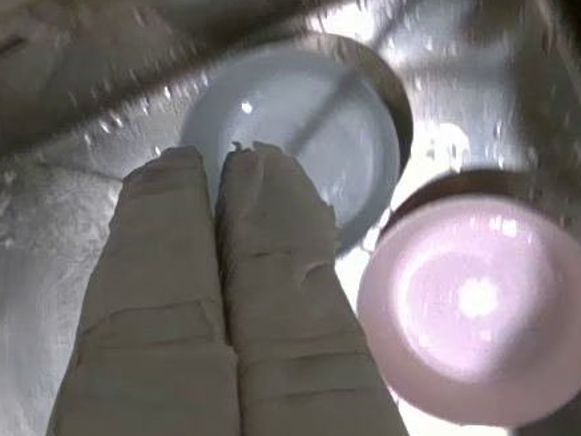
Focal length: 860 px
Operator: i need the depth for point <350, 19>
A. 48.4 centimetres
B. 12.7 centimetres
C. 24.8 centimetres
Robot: A
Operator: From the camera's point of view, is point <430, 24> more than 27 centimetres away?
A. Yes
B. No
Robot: A
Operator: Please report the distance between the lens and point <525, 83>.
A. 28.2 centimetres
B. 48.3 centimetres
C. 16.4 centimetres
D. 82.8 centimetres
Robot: B
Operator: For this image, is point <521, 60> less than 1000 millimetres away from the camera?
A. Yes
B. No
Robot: A
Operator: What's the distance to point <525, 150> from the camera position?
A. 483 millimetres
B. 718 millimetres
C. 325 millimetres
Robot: A
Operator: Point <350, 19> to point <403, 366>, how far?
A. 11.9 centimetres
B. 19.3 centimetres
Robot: B
